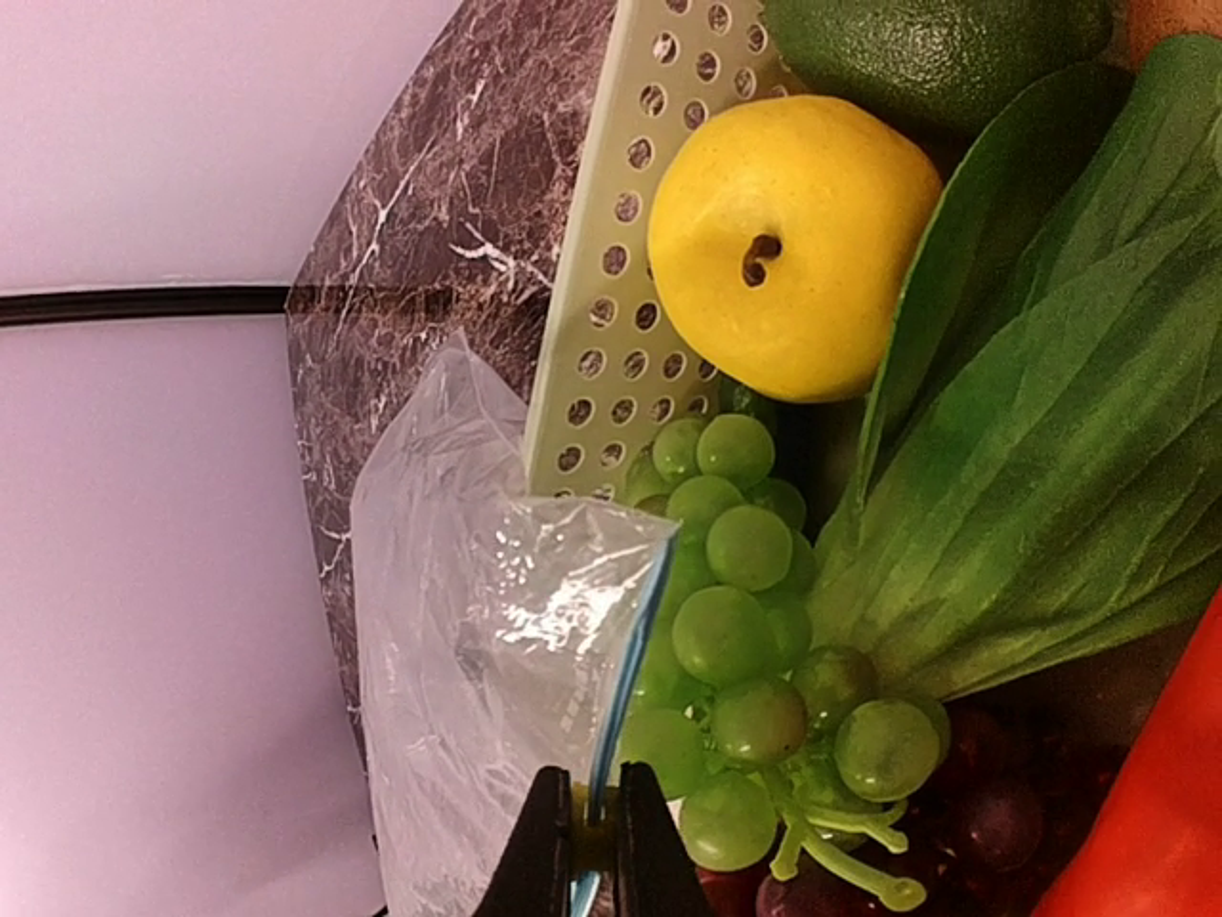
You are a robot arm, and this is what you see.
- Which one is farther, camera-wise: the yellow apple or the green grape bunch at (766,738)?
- The yellow apple
